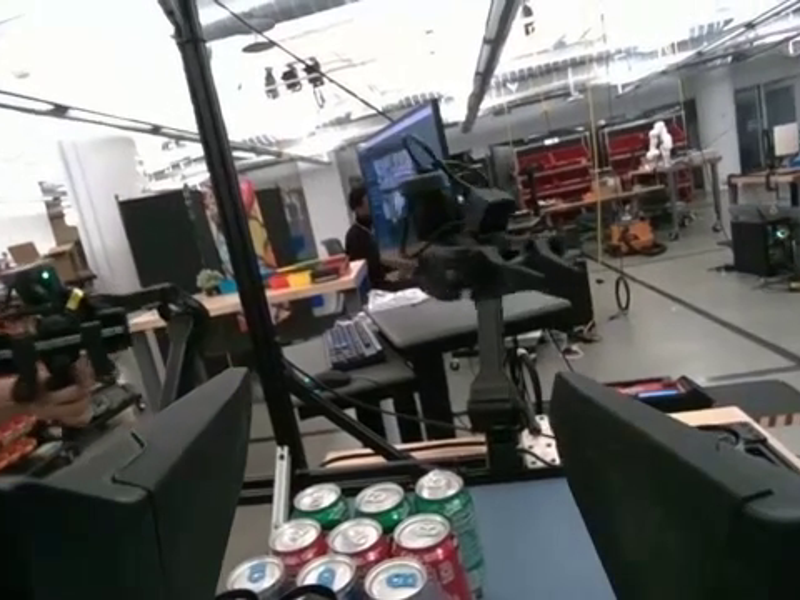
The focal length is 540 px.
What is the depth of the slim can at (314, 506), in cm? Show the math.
Actual size ~ 6.1 cm
Opposite edges: (294, 506), (347, 506)
Size in the image = 347 - 294 = 53 px
Depth = focal length * actual size / size in the image = 540 * 6.1 / 53 = 62.2 cm
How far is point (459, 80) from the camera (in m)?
4.83
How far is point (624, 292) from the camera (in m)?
4.87
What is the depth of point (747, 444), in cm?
80.7
